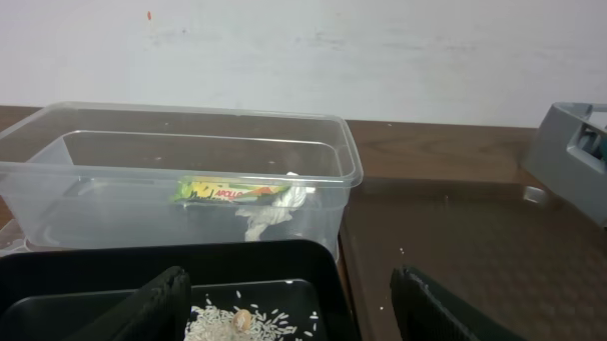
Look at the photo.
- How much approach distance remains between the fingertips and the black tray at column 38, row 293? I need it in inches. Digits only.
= 4.6
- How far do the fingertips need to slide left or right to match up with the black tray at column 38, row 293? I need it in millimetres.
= 201 to the left
